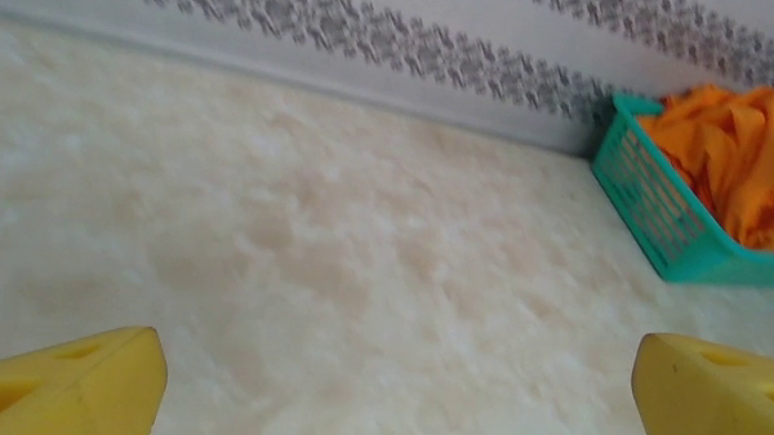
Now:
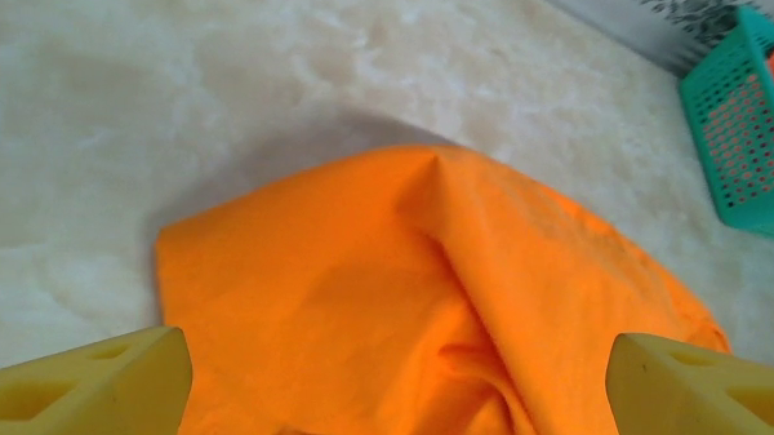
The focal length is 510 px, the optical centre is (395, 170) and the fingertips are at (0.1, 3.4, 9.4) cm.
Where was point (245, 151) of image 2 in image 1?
[203, 329]
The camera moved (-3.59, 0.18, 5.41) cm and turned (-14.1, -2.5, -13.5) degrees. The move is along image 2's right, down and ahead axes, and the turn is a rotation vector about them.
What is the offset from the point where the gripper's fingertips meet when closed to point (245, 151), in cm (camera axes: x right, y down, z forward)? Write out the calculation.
Same point in image 1: (203, 329)
Lens distortion: small, but the parallax is too slight for a reliable depth
Estimated depth ≈ 29.7 cm
Right of the camera = (x - centre x) · depth / focal length = (245 - 395) · 29.7 / 510 = -8.7 cm
Down from the camera = (y - centre y) · depth / focal length = (151 - 170) · 29.7 / 510 = -1.1 cm
From the fingertips = (right, down, depth) - fingertips = (-8.7, -1.1, 29.7) - (0.1, 3.4, 9.4) = (-8.8, -4.5, 20.3) cm
Between the fingers? no
